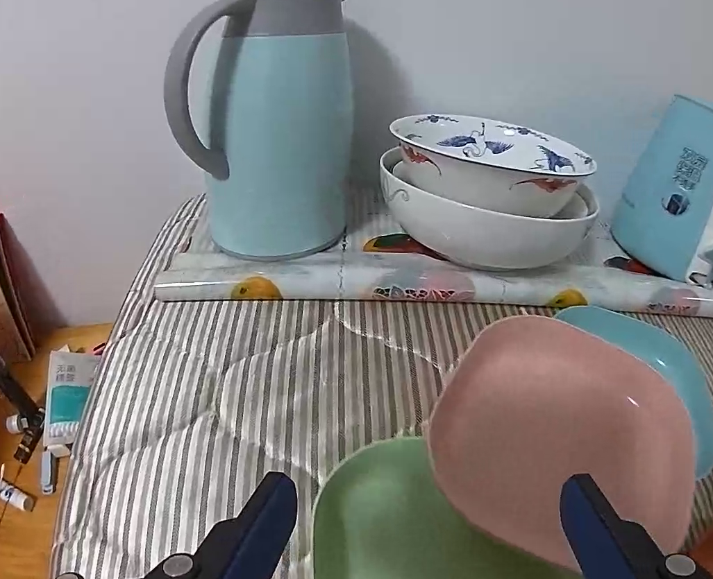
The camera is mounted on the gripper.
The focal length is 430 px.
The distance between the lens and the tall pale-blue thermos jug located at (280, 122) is 29 centimeters.
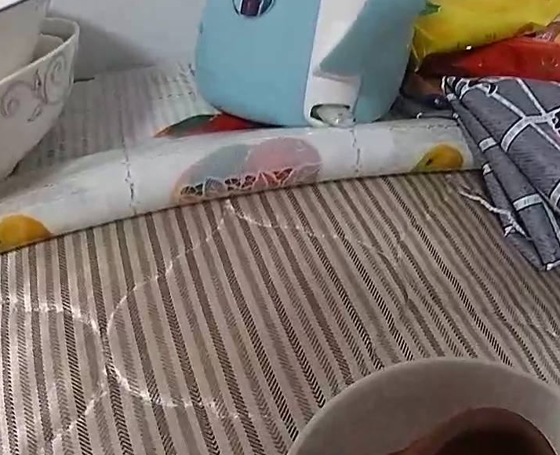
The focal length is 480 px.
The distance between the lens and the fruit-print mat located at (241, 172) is 25 centimeters.
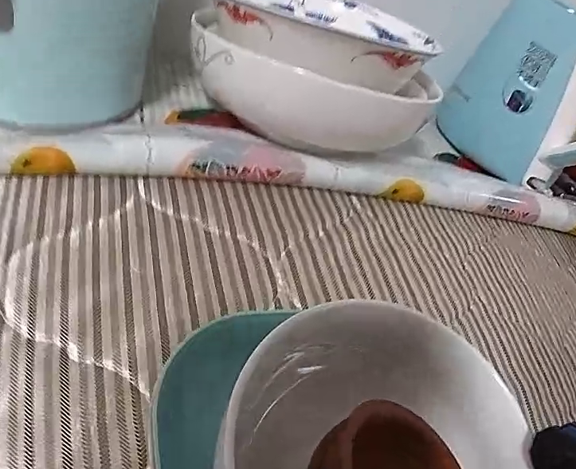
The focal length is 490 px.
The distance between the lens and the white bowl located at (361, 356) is 17 centimeters.
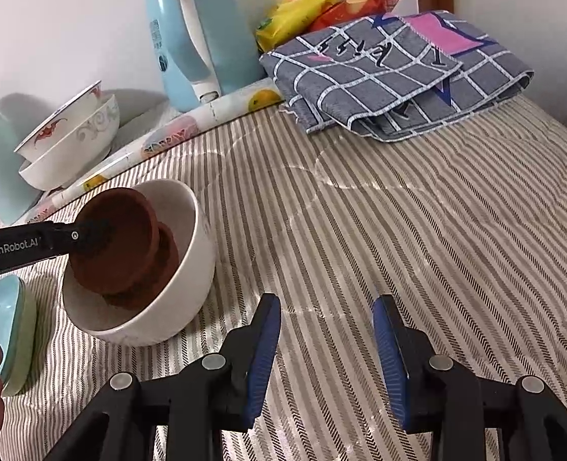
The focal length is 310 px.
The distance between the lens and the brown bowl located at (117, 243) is 19 centimeters.
